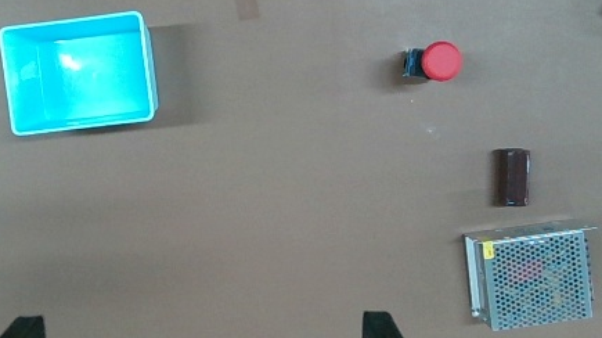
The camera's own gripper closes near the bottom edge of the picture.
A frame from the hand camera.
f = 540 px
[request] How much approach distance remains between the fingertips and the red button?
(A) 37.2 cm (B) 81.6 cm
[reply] (A) 37.2 cm
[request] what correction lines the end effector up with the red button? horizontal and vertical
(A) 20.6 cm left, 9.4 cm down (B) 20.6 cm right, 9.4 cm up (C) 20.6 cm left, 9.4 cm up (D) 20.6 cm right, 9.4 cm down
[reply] (B) 20.6 cm right, 9.4 cm up
